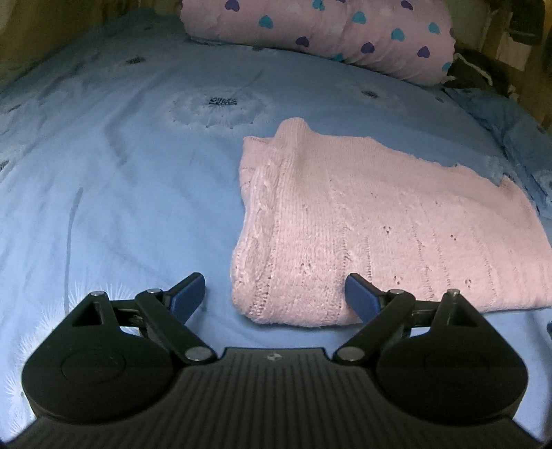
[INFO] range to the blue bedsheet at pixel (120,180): 9.5 inches
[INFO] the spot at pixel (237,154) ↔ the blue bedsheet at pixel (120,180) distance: 5.4 inches
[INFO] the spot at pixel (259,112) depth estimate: 14.3 inches
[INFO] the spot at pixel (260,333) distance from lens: 6.3 inches
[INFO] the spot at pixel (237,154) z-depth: 11.3 inches
